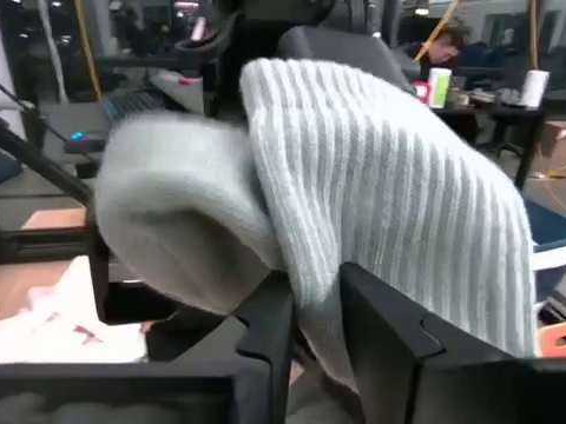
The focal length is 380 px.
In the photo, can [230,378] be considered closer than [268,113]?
Yes

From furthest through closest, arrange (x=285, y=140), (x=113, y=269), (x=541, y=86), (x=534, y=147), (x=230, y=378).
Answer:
(x=534, y=147) → (x=541, y=86) → (x=113, y=269) → (x=285, y=140) → (x=230, y=378)

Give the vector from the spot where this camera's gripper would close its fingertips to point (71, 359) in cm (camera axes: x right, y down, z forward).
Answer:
(-21.6, 12.4, 25.8)

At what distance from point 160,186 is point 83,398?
67 millimetres

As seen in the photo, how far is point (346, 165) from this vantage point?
0.098 meters

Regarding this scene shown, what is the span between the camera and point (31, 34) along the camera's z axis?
3.144m

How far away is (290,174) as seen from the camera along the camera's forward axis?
0.095 m

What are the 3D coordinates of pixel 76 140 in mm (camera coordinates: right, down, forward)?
(-465, -160, 857)

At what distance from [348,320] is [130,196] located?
2.53 inches

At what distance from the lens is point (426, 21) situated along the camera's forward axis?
3236 mm

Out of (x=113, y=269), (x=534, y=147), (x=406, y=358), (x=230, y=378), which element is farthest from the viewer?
(x=534, y=147)

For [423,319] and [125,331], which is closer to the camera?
[423,319]

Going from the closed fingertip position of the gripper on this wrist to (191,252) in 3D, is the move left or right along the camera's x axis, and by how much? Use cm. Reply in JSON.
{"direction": "left", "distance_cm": 3.8}

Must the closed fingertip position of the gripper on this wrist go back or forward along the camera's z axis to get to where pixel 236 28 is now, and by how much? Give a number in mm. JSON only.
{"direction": "forward", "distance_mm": 70}

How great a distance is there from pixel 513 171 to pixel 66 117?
374.3 cm

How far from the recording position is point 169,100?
1202mm

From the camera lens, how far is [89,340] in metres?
0.395

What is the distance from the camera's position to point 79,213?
0.710 metres

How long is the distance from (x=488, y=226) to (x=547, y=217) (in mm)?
480

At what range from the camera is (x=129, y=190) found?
0.099m

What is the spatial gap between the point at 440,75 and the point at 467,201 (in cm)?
242.9

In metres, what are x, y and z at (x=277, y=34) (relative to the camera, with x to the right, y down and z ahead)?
(-0.002, -0.083, 0.179)

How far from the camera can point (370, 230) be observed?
0.101 metres

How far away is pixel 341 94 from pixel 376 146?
1.9cm

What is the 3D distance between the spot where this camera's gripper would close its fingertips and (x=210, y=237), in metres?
0.035

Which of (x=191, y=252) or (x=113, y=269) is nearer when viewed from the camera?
(x=191, y=252)

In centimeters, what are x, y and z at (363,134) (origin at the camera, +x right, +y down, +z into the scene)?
(2.1, -2.0, 9.8)
